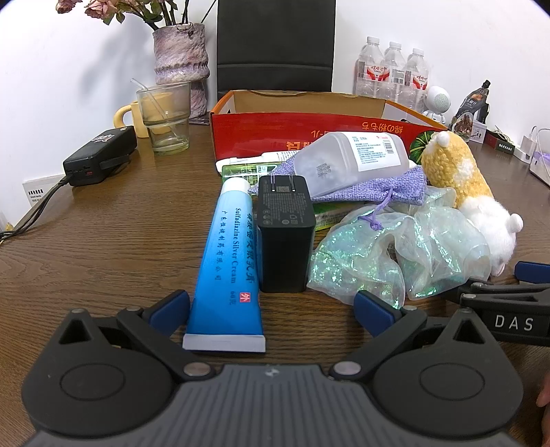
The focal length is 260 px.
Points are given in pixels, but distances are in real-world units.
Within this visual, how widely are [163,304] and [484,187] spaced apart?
0.850 ft

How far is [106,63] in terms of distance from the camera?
0.50 m

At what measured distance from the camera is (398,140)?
194 millimetres

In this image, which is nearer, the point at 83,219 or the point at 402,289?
the point at 402,289

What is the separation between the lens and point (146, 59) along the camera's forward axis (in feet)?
1.70

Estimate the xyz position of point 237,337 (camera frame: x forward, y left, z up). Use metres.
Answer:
(0.125, 0.019, -0.055)

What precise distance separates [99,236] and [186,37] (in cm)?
46.9

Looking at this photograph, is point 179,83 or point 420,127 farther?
point 179,83

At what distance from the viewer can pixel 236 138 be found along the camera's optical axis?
284 mm

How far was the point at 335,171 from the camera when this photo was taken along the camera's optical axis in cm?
17.5

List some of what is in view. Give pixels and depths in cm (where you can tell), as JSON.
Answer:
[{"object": "blue cream tube", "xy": [229, 265], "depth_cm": 15.8}, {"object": "red cardboard box", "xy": [261, 129], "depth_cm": 27.9}, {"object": "purple pouch", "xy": [385, 187], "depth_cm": 16.4}, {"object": "clear plastic bottle", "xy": [347, 162]}, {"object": "glass", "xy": [167, 117]}, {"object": "black charger", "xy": [286, 237], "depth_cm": 13.3}]

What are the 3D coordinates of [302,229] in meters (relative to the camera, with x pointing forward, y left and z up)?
(0.129, -0.014, 0.001)

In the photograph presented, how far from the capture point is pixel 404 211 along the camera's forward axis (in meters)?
0.16

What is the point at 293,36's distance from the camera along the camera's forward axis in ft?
1.38

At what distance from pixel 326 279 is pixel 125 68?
0.76 meters

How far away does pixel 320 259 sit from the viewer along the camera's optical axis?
0.486 feet

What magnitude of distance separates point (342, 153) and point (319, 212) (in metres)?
0.05

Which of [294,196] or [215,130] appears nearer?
[294,196]
